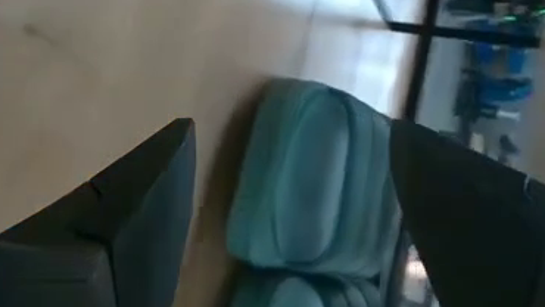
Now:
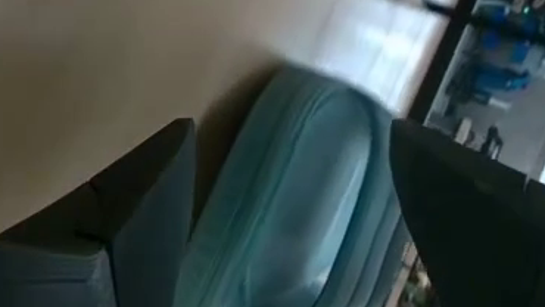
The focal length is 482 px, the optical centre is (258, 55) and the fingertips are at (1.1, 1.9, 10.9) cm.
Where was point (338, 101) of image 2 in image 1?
[322, 100]
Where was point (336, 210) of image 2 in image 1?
[334, 182]
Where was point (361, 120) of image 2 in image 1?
[342, 111]
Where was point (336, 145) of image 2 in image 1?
[330, 135]
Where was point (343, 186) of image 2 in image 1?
[338, 163]
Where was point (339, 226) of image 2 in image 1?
[341, 189]
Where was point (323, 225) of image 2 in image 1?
[327, 198]
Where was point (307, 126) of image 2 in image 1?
[301, 121]
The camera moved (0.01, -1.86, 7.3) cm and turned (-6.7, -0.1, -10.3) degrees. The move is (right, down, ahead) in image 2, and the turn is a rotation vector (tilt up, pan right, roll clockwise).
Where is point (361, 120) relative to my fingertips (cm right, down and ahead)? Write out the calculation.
In image 1: (342, 111)
Lens distortion: small
With the camera's turn undone = (342, 111) rotated by (6.7, 0.1, 10.3) degrees = (336, 69)
Shift in y = 69 - 120 = -51 px
Pixels from centre = 69 - 55 = 14 px
Depth = (focal length * move down - pixels from centre * move ahead) / shift = (482 * (-1.86) - 14 * 7.3) / (-51) = (-896.52 - 102.2) / (-51) = -998.72 / (-51) = 19.6 cm
Right of the camera = (x - centre x) * depth / focal length = (361 - 258) * 19.6 / 482 = 4.2 cm
Down from the camera = (y - centre y) * depth / focal length = (120 - 55) * 19.6 / 482 = 2.6 cm
From the fingertips = (right, down, depth) - fingertips = (4.2, 2.6, 19.6) - (1.1, 1.9, 10.9) = (3.1, 0.7, 8.7) cm
Between the fingers? no
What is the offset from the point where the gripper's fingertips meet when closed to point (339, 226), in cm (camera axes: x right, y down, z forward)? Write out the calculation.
In image 1: (341, 189)
Lens distortion: small
With the camera's turn undone = (341, 189) rotated by (6.7, 0.1, 10.3) degrees = (320, 143)
Shift in y = 143 - 226 = -83 px
Pixels from centre = 143 - 55 = 88 px
Depth = (focal length * move down - pixels from centre * move ahead) / shift = (482 * (-1.86) - 88 * 7.3) / (-83) = (-896.52 - 642.4) / (-83) = -1538.92 / (-83) = 18.5 cm
Right of the camera = (x - centre x) * depth / focal length = (339 - 258) * 18.5 / 482 = 3.1 cm
Down from the camera = (y - centre y) * depth / focal length = (226 - 55) * 18.5 / 482 = 6.6 cm
From the fingertips = (right, down, depth) - fingertips = (3.1, 6.6, 18.5) - (1.1, 1.9, 10.9) = (2.0, 4.7, 7.6) cm
Between the fingers? no
